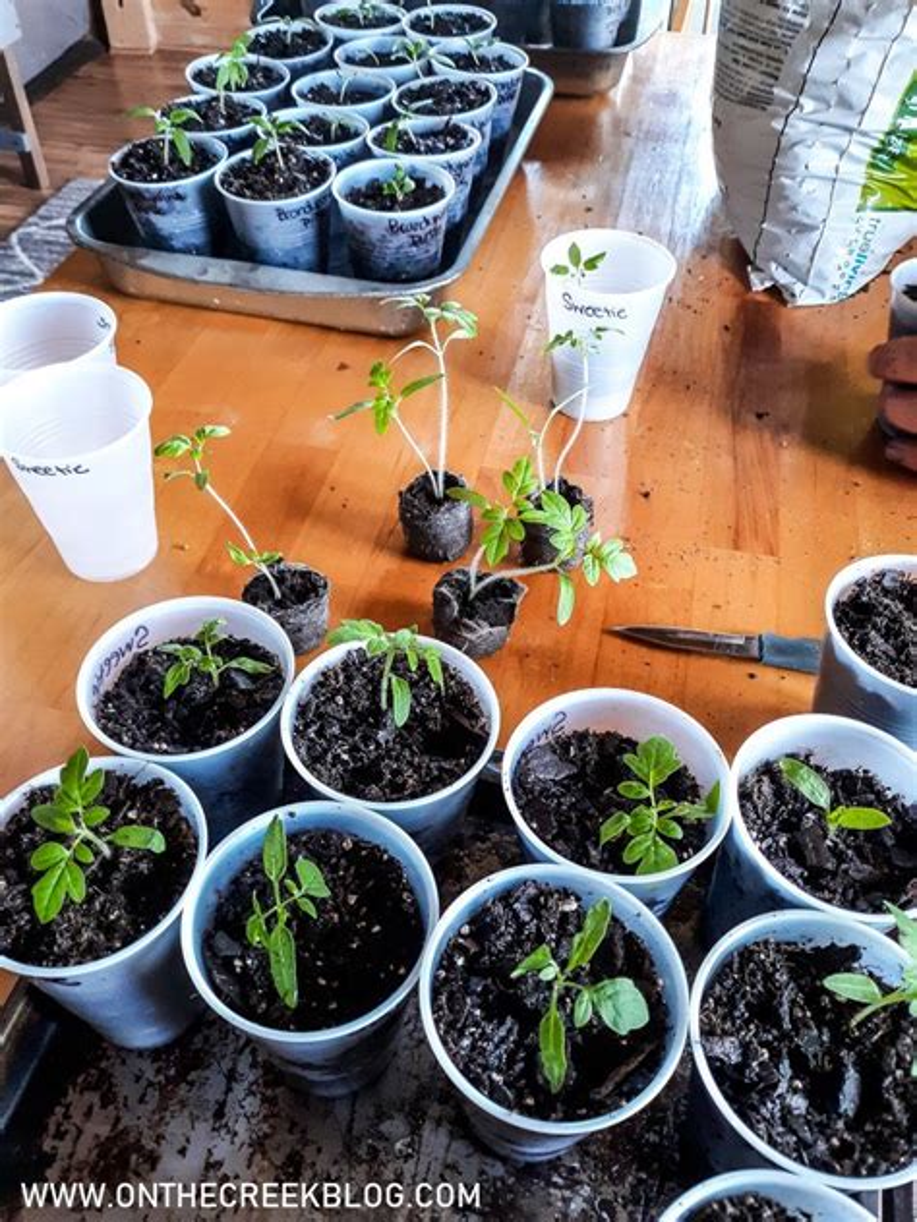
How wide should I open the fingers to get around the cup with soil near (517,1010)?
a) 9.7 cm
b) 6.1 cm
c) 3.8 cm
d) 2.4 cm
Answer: a
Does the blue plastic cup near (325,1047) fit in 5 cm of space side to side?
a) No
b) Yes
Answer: a
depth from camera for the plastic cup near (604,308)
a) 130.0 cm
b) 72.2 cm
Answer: b
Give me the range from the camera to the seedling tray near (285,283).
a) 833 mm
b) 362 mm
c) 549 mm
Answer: a
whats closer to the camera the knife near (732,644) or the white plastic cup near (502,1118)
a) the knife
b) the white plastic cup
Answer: b
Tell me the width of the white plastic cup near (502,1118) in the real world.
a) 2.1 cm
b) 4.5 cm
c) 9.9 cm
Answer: c
